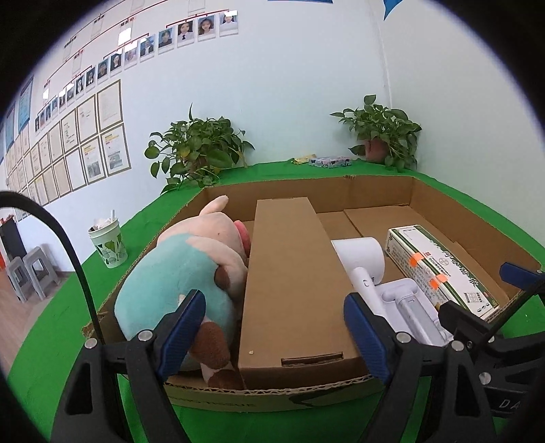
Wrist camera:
Please tell me the depth of the shallow cardboard tray at x=306, y=391 as seen from the camera.

about 0.094 m

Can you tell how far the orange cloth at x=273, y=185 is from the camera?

This photo doesn't show any orange cloth.

Quick one: how much further out is the point at x=223, y=82 than the white-and-green medicine box at x=439, y=270?

about 0.840 m

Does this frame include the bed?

no

